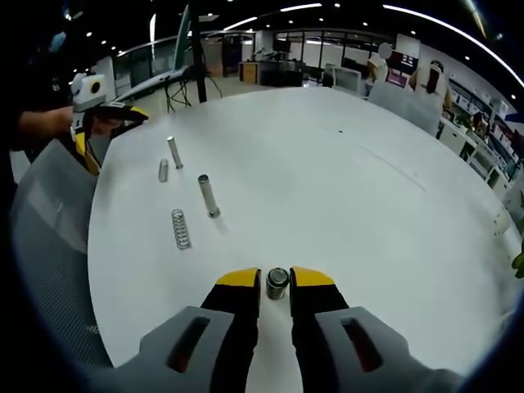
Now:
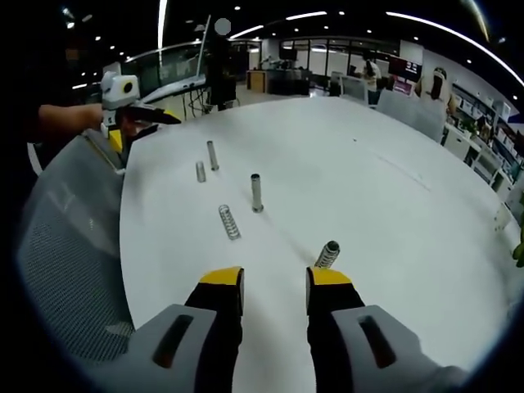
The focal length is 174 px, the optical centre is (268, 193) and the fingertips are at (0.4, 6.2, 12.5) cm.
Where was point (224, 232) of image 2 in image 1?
[174, 240]
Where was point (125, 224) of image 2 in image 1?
[94, 228]
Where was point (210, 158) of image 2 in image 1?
[173, 156]
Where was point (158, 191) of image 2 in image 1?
[125, 191]
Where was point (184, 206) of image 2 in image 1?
[143, 209]
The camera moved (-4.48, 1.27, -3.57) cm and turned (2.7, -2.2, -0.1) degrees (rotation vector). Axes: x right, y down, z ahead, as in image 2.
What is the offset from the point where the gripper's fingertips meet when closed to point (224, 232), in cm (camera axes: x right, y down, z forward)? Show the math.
In image 1: (174, 240)
Lens distortion: too large to triangulate
Depth: about 21.8 cm
Right of the camera: about -5.8 cm
Down from the camera: about 5.1 cm
From the fingertips = (right, down, depth) - fingertips = (-5.8, 5.1, 21.8) - (0.4, 6.2, 12.5) = (-6.2, -1.1, 9.3) cm
Would closing now pinch that exact spot? no
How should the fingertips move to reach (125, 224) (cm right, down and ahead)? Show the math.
In image 1: (94, 228)
Lens distortion: too large to triangulate
Depth: about 21.5 cm
Right of the camera: about -24.1 cm
Down from the camera: about 5.3 cm
From the fingertips = (right, down, depth) - fingertips = (-24.1, 5.3, 21.5) - (0.4, 6.2, 12.5) = (-24.5, -0.9, 9.0) cm
Would closing now pinch that exact spot? no
